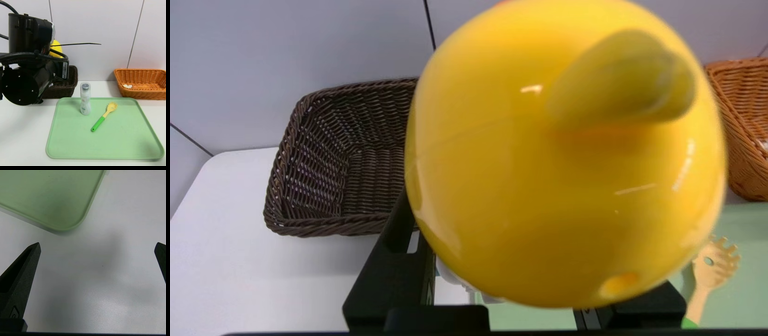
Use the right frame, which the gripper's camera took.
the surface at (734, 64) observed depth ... 0.377m
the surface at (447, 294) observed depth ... 0.334m
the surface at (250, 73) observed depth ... 0.383m
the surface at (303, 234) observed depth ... 0.281m
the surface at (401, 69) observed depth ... 0.379m
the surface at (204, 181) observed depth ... 0.470m
